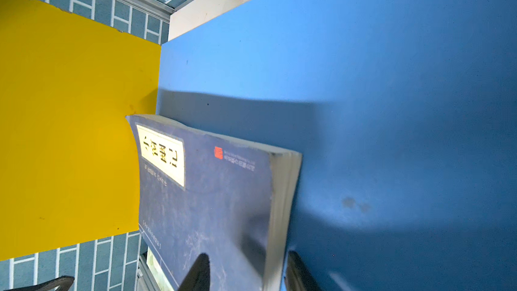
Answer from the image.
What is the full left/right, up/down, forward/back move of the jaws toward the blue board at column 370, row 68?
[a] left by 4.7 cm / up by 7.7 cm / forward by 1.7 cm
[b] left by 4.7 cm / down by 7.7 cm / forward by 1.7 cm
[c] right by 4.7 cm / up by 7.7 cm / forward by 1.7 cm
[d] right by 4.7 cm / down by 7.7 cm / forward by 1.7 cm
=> c
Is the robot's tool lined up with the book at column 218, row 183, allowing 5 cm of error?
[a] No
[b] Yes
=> b
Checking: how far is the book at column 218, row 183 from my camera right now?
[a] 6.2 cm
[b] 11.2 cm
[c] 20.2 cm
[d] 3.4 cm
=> b
